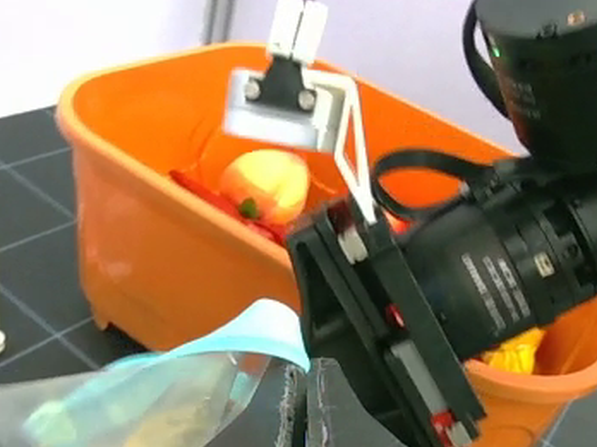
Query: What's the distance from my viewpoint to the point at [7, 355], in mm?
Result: The depth is 464 mm.
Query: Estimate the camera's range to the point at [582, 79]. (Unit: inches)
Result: Close to 7.3 in.
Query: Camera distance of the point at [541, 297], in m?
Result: Around 0.226 m.
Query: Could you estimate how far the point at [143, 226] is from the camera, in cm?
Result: Around 40.9 cm.
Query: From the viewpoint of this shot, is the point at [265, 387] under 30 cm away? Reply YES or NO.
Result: YES
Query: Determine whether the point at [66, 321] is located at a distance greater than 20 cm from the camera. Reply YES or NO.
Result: YES
